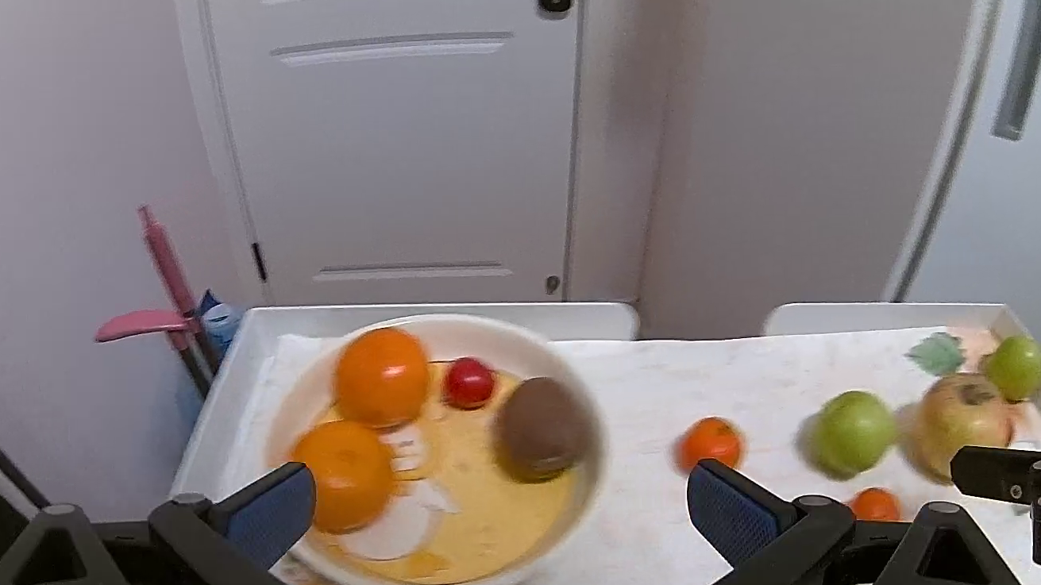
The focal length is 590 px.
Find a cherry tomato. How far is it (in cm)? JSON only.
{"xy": [471, 382], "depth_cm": 35.8}
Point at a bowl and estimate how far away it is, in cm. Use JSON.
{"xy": [449, 336], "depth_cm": 39.3}
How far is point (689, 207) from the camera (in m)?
1.080
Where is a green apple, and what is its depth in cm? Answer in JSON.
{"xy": [855, 429], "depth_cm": 30.8}
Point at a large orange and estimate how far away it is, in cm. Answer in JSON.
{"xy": [383, 368], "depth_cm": 33.3}
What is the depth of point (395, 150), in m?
1.223
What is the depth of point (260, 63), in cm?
107.0
